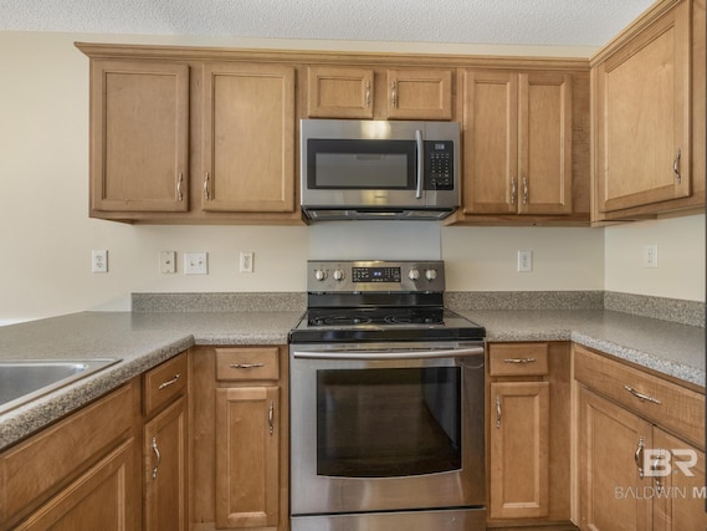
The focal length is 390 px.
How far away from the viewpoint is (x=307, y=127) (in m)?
1.76

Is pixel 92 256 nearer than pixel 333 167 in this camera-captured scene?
No

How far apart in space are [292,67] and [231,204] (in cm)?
70

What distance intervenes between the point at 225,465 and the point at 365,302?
3.17ft

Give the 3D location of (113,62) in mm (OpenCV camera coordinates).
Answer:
(-1079, -914, 1790)

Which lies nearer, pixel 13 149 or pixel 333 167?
pixel 333 167

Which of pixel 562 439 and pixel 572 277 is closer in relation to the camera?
pixel 562 439

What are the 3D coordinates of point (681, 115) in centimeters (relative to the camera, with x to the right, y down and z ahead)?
(115, -53, 131)

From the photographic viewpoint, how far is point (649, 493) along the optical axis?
1.14 m

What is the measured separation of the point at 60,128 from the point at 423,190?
6.38ft

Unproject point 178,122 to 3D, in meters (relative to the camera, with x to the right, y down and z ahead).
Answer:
(-0.80, -0.65, 1.80)

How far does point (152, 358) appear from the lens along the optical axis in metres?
1.25

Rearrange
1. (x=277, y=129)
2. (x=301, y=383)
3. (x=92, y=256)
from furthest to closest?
1. (x=92, y=256)
2. (x=277, y=129)
3. (x=301, y=383)

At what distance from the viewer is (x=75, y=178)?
2.13 metres

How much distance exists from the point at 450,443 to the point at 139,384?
3.80 ft

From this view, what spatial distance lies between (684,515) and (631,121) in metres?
1.41

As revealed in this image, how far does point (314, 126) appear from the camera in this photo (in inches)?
69.5

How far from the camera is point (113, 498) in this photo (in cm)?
109

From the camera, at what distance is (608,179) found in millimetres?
1703

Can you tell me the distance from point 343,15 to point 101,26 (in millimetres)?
1290

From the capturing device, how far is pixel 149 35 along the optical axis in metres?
2.15

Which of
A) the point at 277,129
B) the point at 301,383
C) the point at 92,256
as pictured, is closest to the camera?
the point at 301,383

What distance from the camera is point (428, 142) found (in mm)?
1775
